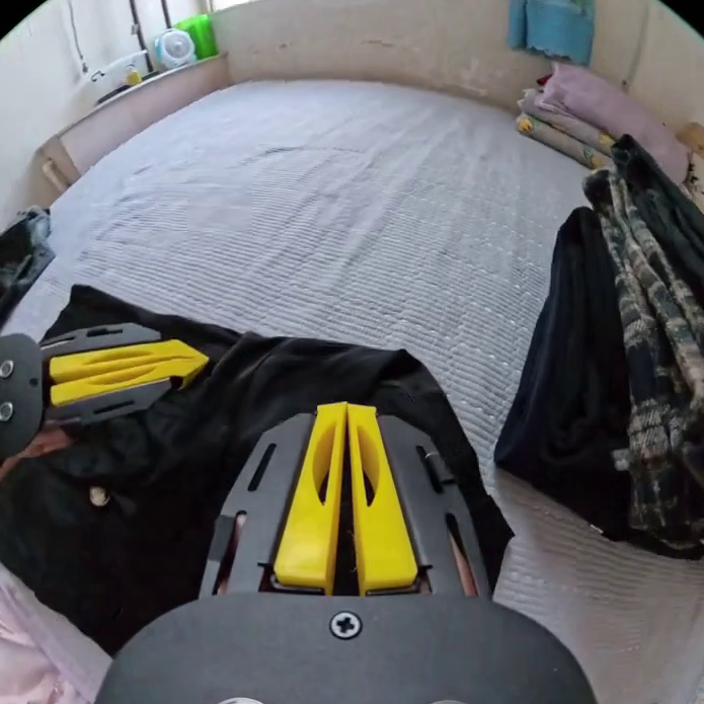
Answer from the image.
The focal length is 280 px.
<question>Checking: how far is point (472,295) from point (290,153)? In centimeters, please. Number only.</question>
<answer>61.0</answer>
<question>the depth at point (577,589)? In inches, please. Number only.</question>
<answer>7.4</answer>
